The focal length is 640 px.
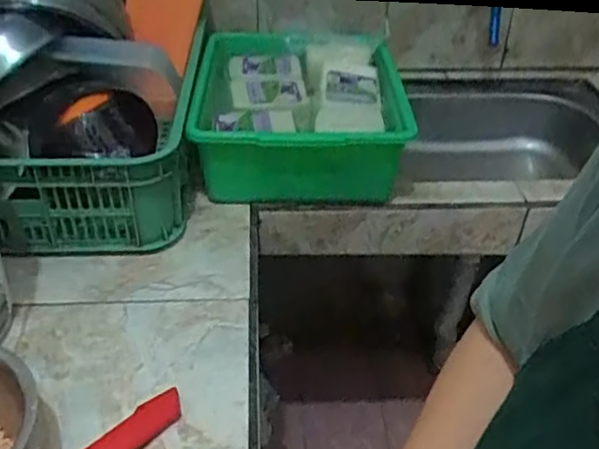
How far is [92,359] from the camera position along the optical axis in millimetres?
669

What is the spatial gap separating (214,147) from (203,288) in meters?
0.199

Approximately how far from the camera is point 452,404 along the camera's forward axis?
41.7 cm

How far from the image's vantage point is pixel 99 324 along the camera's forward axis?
709mm

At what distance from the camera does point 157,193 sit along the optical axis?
30.35 inches

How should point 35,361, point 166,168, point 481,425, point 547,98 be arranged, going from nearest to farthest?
point 481,425 < point 35,361 < point 166,168 < point 547,98

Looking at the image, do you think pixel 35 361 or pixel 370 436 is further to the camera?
pixel 370 436

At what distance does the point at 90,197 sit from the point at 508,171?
86.5cm

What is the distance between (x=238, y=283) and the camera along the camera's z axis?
76.9 cm

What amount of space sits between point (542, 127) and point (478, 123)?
0.139m

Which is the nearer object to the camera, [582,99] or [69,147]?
[69,147]

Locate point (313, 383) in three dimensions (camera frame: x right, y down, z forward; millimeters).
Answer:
(40, 447, 1786)

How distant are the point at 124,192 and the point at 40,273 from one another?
13.7cm

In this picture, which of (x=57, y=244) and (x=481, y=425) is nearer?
(x=481, y=425)

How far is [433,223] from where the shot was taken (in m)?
0.939

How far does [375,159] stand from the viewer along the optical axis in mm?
865

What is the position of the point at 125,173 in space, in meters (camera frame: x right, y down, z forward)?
(-0.205, -0.060, 0.748)

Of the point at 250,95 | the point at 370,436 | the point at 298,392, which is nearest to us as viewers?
the point at 250,95

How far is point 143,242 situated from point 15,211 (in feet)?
0.500

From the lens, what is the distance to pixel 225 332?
0.708 meters

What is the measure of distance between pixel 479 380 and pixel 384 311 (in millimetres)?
1465

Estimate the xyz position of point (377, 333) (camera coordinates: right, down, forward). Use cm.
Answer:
(22.9, 32.1, 186.6)

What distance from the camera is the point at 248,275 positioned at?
782 millimetres
